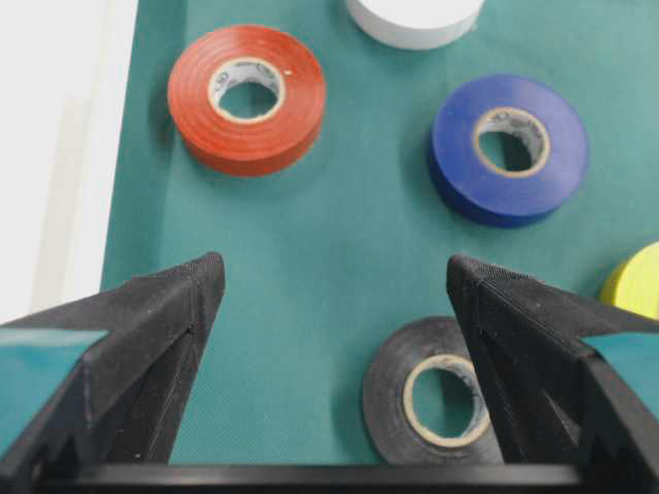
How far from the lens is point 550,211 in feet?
0.999

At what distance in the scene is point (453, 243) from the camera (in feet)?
1.022

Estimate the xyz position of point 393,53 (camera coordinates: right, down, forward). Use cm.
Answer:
(3.4, -10.2, 34.6)

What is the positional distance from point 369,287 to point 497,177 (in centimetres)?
7.8

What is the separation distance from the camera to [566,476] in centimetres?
7.9

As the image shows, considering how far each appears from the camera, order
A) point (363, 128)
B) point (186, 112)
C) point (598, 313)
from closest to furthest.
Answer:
point (598, 313) < point (186, 112) < point (363, 128)

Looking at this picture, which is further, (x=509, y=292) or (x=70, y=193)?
(x=70, y=193)

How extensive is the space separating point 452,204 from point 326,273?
0.226 ft

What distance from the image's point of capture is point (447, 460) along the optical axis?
261mm

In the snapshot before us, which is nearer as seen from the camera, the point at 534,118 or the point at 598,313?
the point at 598,313

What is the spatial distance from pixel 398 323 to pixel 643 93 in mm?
184

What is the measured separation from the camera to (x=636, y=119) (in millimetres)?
341

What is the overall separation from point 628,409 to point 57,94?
0.309m

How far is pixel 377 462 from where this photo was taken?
27.5 centimetres

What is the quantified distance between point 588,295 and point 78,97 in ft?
0.864

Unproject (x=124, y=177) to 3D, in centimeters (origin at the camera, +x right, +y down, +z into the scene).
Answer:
(-9.7, -3.3, 31.1)

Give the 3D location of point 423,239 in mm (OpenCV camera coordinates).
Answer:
(44, -4, 311)

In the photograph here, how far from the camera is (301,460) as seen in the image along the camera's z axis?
274mm

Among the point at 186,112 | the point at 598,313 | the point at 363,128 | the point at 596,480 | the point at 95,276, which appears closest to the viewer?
the point at 596,480

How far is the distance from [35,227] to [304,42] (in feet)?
0.534

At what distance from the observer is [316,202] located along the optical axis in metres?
0.314

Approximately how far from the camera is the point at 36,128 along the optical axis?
316mm

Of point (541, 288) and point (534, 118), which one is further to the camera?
point (534, 118)
